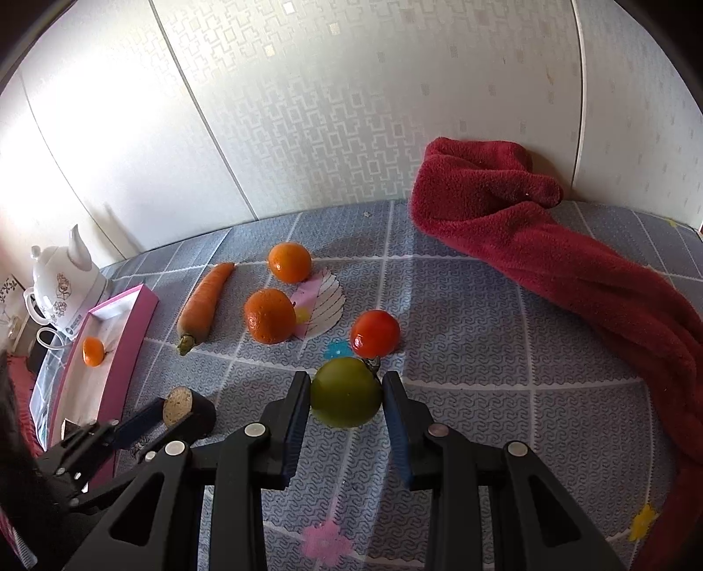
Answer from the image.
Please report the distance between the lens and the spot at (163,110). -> 198 millimetres.
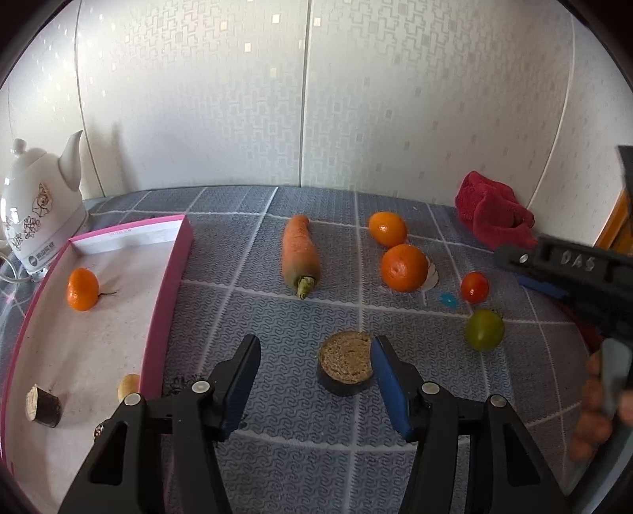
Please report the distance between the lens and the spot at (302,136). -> 273 millimetres.
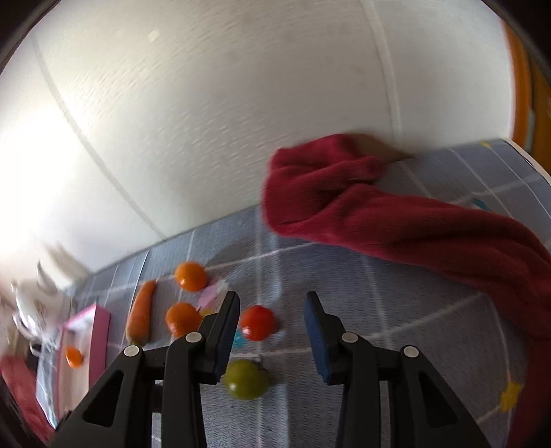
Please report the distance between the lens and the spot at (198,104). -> 190 millimetres.
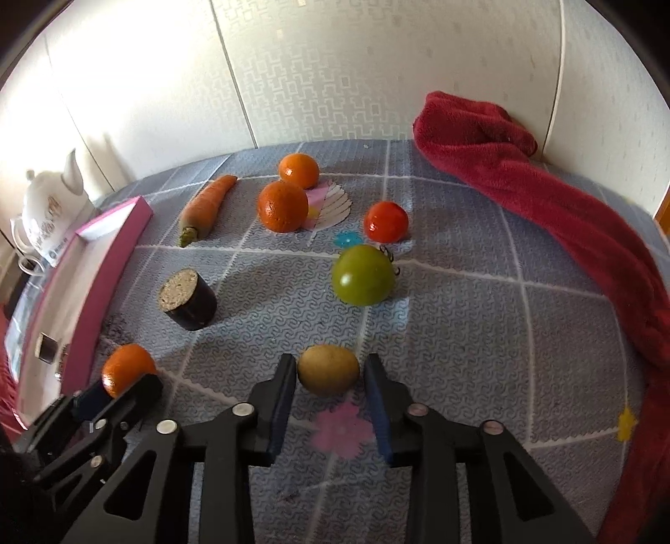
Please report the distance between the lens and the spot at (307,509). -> 91 millimetres.
